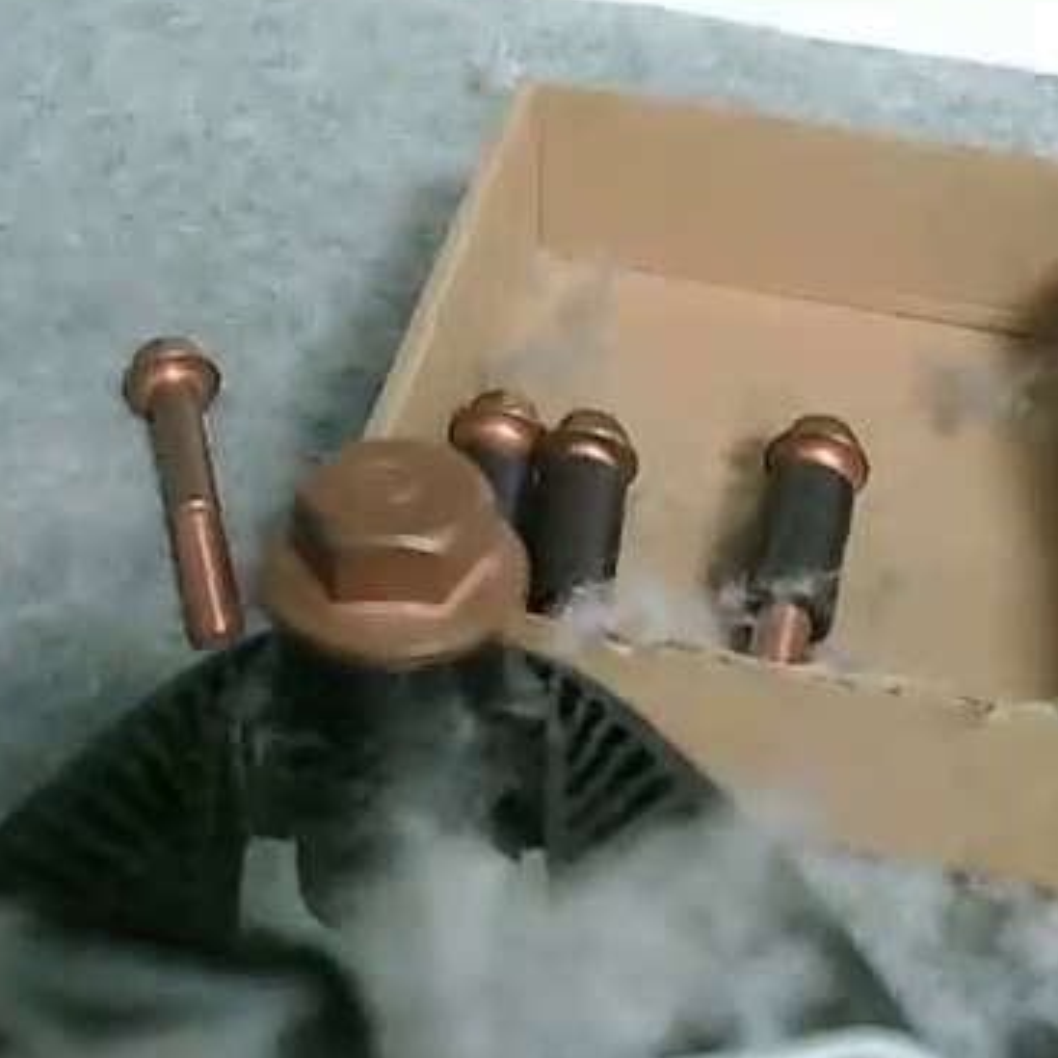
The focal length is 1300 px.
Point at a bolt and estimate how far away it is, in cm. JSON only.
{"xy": [391, 553], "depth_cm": 10.6}
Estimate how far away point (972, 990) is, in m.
0.205
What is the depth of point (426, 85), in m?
0.422
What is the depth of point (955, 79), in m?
0.452
